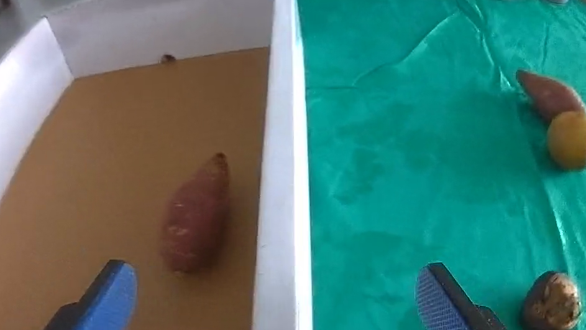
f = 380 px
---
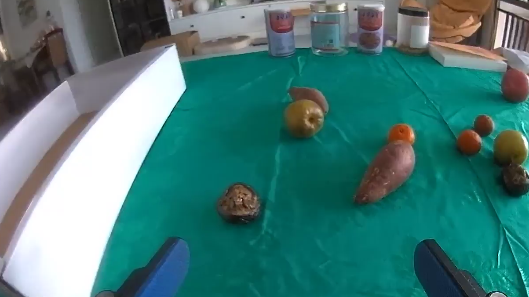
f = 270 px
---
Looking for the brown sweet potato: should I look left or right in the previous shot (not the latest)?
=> left
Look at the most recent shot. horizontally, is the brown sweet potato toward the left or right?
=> right
